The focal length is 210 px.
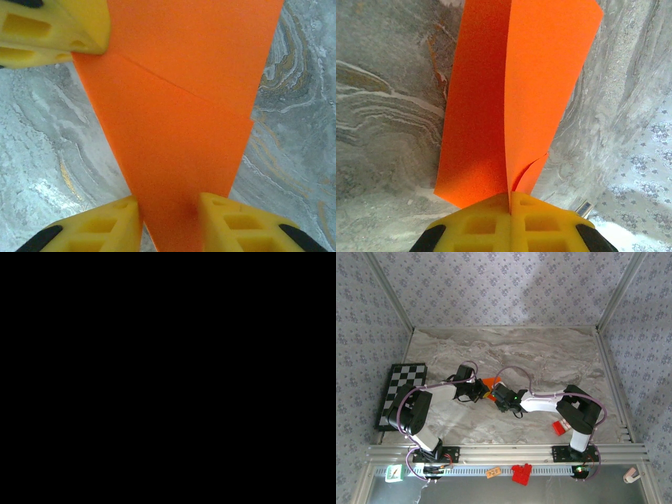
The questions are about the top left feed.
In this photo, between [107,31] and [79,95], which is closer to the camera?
[107,31]

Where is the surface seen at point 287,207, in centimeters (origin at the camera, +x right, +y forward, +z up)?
(6.0, 10.4, -4.1)

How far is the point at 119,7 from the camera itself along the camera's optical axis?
0.327 ft

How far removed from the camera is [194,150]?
0.100 metres

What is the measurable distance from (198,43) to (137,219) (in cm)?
8.7

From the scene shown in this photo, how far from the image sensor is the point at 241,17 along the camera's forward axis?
0.108m

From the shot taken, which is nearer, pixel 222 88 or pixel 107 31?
pixel 107 31

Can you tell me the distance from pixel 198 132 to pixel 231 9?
0.067m

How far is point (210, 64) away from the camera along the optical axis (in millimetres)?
104

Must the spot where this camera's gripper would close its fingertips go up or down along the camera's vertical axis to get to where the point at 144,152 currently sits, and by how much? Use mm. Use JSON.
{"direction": "up", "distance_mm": 23}

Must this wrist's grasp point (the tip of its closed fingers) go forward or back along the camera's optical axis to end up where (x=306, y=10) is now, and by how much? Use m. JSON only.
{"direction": "forward", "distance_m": 0.019}

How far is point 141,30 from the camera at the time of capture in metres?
0.101

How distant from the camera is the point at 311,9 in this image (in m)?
0.113

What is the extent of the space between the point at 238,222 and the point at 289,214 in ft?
0.164

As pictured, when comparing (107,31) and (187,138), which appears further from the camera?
(187,138)

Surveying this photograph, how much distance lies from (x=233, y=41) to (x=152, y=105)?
0.054 meters

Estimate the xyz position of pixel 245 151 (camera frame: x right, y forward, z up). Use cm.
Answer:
(4.0, 10.6, -1.3)

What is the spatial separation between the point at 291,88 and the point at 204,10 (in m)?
0.062

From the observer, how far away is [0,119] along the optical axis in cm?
10.6

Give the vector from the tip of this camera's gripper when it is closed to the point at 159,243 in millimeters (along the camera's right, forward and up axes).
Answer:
(-5, 3, -20)

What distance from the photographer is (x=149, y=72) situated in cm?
10.0

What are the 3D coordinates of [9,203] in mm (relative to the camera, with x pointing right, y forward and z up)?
(-81, 103, -39)

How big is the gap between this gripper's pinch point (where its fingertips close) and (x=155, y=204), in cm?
0.8

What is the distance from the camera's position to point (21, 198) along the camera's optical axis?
103mm
